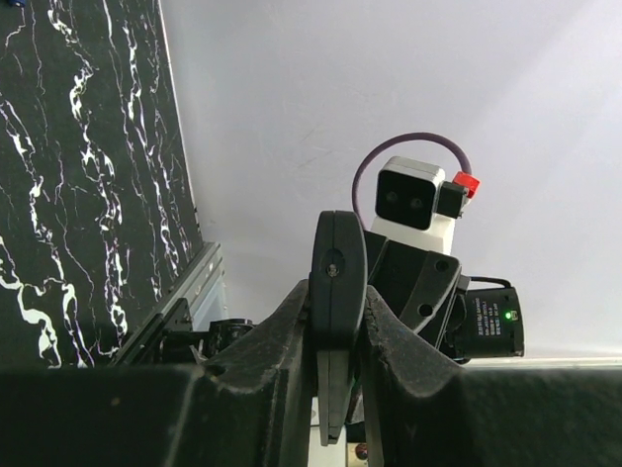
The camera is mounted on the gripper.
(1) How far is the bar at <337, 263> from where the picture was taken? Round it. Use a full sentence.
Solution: The bar at <337, 263> lies at roughly 0.11 m from the camera.
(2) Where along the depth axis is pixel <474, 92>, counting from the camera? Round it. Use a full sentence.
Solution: Relative to the camera, pixel <474, 92> sits at a depth of 0.67 m.
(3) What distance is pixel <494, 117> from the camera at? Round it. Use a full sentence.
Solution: Seen from the camera, pixel <494, 117> lies at a depth of 0.68 m.
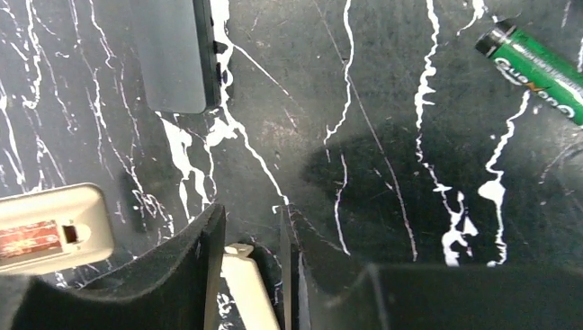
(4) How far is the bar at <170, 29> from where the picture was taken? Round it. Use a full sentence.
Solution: The bar at <170, 29> lies at roughly 0.16 m from the camera.
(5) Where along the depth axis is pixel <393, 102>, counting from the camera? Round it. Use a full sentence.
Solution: Relative to the camera, pixel <393, 102> sits at a depth of 0.13 m.
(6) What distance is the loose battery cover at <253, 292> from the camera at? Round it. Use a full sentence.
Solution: Seen from the camera, the loose battery cover at <253, 292> lies at a depth of 0.20 m.
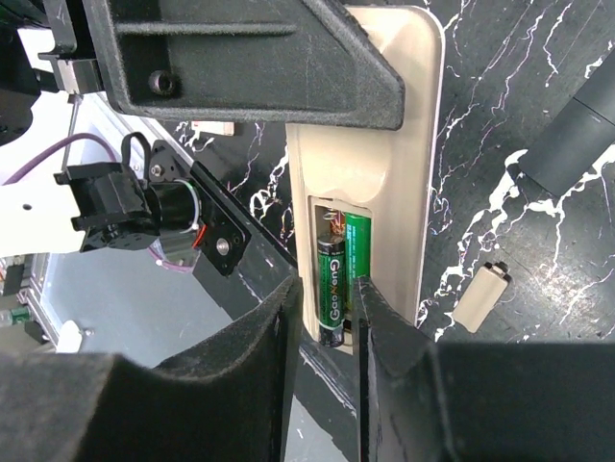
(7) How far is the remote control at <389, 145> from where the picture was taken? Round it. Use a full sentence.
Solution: The remote control at <389, 145> lies at roughly 0.12 m from the camera.
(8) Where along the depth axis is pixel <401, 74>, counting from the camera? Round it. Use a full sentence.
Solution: Relative to the camera, pixel <401, 74> sits at a depth of 0.11 m.
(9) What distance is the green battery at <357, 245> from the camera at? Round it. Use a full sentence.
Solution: Seen from the camera, the green battery at <357, 245> lies at a depth of 0.14 m.
